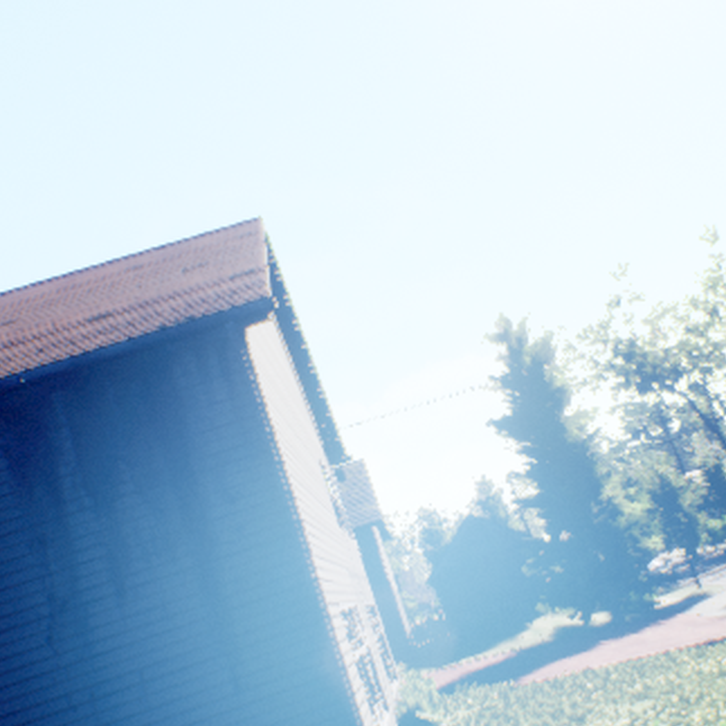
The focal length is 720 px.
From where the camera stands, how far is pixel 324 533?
1167 centimetres

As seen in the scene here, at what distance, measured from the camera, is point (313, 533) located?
10135mm

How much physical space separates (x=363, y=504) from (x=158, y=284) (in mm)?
27115

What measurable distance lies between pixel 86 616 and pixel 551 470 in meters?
24.0

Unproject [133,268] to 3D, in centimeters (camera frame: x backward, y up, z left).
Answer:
(-1504, 172, 439)

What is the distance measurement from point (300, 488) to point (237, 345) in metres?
2.24

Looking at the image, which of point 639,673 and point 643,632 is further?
point 643,632

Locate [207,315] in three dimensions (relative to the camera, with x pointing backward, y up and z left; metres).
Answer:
(-10.05, 0.55, 2.01)

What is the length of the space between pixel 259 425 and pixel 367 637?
18.0 feet

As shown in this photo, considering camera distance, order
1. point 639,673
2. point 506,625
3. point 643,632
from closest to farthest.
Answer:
point 639,673, point 643,632, point 506,625

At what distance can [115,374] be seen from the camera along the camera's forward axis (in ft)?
33.3

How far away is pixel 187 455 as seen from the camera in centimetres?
972

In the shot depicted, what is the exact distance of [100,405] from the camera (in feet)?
32.9

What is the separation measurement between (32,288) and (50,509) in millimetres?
7770

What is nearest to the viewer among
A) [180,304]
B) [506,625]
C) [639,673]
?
[180,304]

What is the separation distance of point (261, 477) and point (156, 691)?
2.93m

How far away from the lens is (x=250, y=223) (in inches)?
643

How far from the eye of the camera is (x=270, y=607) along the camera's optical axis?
899 centimetres

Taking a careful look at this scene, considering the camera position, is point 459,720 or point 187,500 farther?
point 459,720

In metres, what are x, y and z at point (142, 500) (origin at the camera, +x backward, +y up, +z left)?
(-9.57, -1.85, 2.82)

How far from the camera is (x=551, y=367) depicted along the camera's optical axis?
33.1 meters

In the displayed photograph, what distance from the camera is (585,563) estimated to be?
94.3 feet

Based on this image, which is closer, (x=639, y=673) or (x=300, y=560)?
(x=300, y=560)
